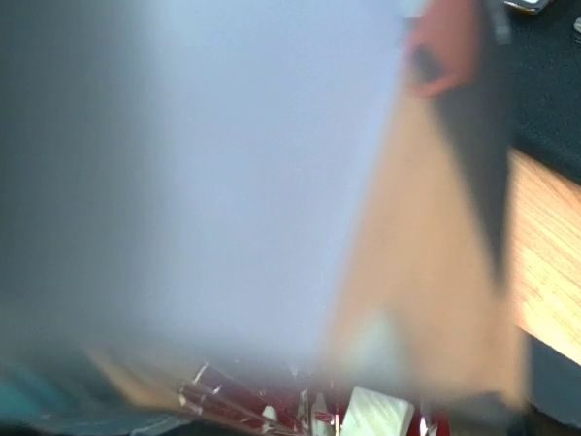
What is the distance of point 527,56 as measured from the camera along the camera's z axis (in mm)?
313

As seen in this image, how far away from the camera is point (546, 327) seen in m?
0.263

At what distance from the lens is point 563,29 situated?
1.041 feet

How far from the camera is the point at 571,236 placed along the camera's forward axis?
278 mm

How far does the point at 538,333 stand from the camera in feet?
0.860
